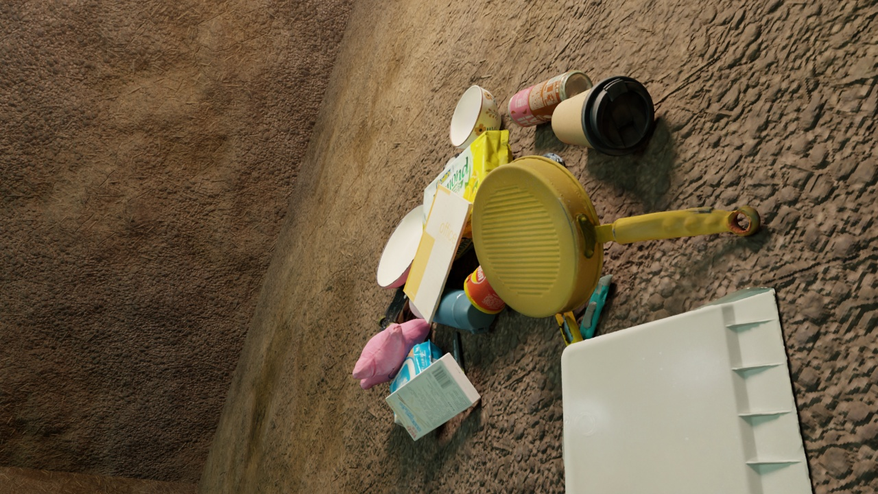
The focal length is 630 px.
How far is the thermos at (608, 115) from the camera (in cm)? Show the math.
Edge pixels: (552, 115), (654, 115)
Real size across the line of sight ≈ 12.7 cm
Apparent size = 654 − 552 = 102 px
Depth = focal length × real size / apparent size = 630 × 12.7 / 102 = 78.4 cm
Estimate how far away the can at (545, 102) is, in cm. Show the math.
Edge pixels: (510, 115), (592, 82)
Real size across the line of sight ≈ 13.0 cm
Apparent size = √((592 − 510)² + (115 − 82)²) = 88 px
Depth = focal length × real size / apparent size = 630 × 13.0 / 88 = 93.1 cm
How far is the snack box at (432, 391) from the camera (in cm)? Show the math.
Edge pixels: (397, 420), (464, 373)
Real size across the line of sight ≈ 12.9 cm
Apparent size = √((464 − 397)² + (420 − 373)²) = 82 px
Depth = focal length × real size / apparent size = 630 × 12.9 / 82 = 99.1 cm
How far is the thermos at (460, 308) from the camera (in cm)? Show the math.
Edge pixels: (440, 302), (491, 324)
Real size across the line of sight ≈ 9.3 cm
Apparent size = √((491 − 440)² + (324 − 302)²) = 56 px
Depth = focal length × real size / apparent size = 630 × 9.3 / 56 = 104.6 cm
